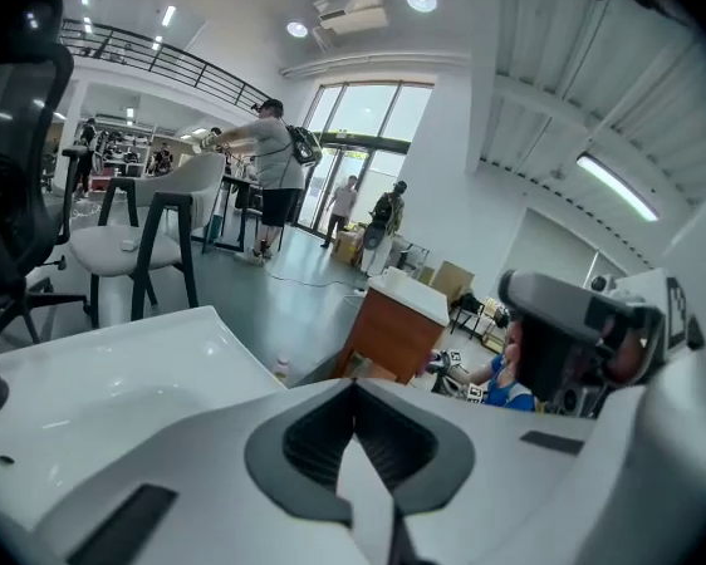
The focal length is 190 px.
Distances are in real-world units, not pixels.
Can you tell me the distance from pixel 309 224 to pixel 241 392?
16.225 feet

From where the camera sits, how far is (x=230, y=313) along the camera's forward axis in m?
1.01

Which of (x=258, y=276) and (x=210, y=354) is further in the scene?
(x=258, y=276)

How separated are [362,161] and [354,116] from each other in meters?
1.39

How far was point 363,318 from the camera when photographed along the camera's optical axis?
0.93 metres

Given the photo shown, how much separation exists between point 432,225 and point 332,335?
293.8cm

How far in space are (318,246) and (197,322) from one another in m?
3.48

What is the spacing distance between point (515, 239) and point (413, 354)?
335.2 centimetres

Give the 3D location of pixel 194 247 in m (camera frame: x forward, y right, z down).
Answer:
(1.533, -1.562, -0.348)

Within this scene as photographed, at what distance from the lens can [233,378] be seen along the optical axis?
198 millimetres

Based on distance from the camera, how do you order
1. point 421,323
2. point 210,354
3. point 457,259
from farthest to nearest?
point 457,259 → point 421,323 → point 210,354

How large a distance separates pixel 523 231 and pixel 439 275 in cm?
174.6

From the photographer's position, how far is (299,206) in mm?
4790

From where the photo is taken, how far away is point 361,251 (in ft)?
10.72

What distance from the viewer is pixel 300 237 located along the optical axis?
381.0 cm

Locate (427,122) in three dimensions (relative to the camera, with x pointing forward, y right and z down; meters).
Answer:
(2.927, 1.454, -3.137)

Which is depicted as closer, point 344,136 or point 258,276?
point 258,276

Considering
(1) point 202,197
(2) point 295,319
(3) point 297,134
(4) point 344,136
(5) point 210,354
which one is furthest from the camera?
(4) point 344,136

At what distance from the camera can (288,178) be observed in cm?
148.3

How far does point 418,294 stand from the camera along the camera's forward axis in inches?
39.18

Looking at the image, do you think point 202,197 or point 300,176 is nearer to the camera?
point 202,197

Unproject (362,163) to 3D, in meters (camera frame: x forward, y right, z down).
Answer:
(3.940, 0.216, -2.722)

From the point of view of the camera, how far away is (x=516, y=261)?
2.74 metres
